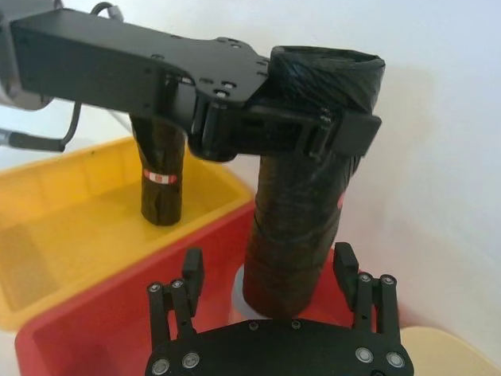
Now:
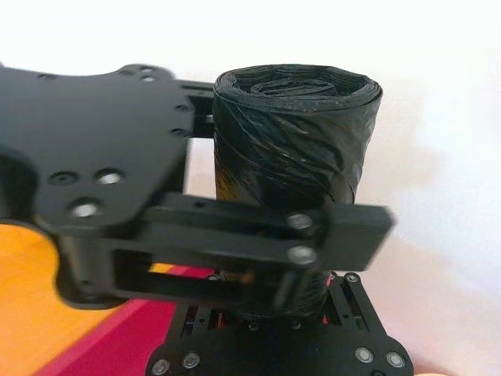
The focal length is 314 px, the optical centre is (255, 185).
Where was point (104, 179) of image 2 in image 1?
[226, 86]
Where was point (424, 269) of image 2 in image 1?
[434, 232]
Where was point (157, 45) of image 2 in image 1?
[224, 33]
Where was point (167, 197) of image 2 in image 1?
[262, 102]
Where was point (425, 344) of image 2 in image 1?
[431, 304]
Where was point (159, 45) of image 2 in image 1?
[226, 33]
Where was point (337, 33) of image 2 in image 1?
[378, 28]
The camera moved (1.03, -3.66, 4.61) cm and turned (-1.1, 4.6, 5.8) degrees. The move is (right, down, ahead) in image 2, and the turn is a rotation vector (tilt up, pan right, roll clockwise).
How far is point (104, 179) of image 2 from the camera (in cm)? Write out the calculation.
In image 1: (226, 86)
Lens distortion: small
Corrected for the turn = (226, 86) rotated by (1.1, -4.6, -5.8) degrees = (190, 83)
Disparity in y = 83 − 179 = -96 px
Pixels from centre = 83 − 185 = -102 px
Depth = (focal length × move down − pixels from centre × move ahead) ÷ disparity = (314 × (-3.66) − (-102) × 4.61) ÷ (-96) = (-1149.24 − (-470.22)) ÷ (-96) = -679.02 ÷ (-96) = 7.1 cm
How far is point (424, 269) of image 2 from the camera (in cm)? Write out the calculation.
In image 1: (434, 232)
Lens distortion: small
Corrected for the turn = (434, 232) rotated by (1.1, -4.6, -5.8) degrees = (405, 208)
Disparity in y = 208 − 269 = -61 px
Pixels from centre = 208 − 185 = 23 px
Depth = (focal length × move down − pixels from centre × move ahead) ÷ disparity = (314 × (-3.66) − 23 × 4.61) ÷ (-61) = (-1149.24 − 106.03) ÷ (-61) = -1255.27 ÷ (-61) = 20.6 cm
